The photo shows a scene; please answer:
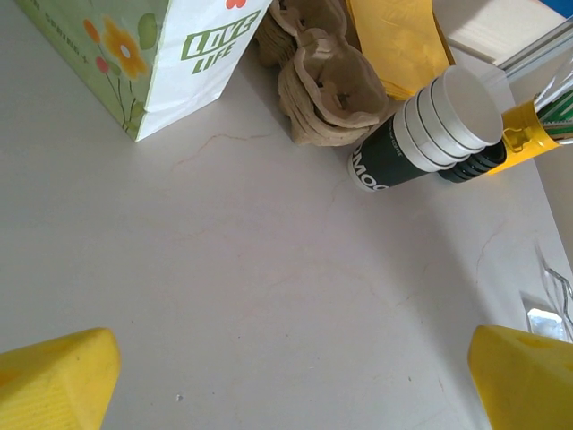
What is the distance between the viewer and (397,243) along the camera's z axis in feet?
1.502

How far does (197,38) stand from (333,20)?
237 millimetres

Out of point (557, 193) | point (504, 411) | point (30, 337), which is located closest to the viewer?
point (504, 411)

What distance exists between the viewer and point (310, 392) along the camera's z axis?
33.8 centimetres

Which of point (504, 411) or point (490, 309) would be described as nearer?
point (504, 411)

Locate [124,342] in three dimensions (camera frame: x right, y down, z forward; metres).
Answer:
(-0.128, 0.101, 0.275)

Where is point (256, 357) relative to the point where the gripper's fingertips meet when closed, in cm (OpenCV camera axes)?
(-3.0, 9.7, 23.0)

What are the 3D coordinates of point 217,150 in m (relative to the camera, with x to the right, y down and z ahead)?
(-0.073, -0.067, 0.369)

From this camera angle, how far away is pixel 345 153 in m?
0.461

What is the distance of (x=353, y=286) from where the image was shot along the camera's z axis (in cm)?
40.1

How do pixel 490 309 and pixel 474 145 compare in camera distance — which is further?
pixel 490 309

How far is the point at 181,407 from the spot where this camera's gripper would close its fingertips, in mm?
239

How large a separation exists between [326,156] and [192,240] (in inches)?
8.03

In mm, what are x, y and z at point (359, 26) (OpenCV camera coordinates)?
(95, -247, 459)

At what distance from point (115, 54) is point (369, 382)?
0.385 meters

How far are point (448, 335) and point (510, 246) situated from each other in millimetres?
239

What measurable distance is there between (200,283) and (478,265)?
1.391 ft

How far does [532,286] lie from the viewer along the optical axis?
0.585 meters

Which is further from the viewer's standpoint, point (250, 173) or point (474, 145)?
point (250, 173)

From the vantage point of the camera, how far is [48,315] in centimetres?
25.7

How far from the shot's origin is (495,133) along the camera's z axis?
341 millimetres

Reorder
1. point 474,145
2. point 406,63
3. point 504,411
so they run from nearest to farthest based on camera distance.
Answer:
point 504,411
point 474,145
point 406,63

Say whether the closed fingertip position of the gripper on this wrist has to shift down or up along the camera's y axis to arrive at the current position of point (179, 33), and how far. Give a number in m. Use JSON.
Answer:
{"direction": "up", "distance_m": 0.149}

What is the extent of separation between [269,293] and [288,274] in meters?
0.031

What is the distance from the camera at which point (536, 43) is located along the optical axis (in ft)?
2.520

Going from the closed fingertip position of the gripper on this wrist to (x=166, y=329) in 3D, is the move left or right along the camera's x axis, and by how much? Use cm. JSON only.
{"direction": "left", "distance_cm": 10.3}

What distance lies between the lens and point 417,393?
401mm
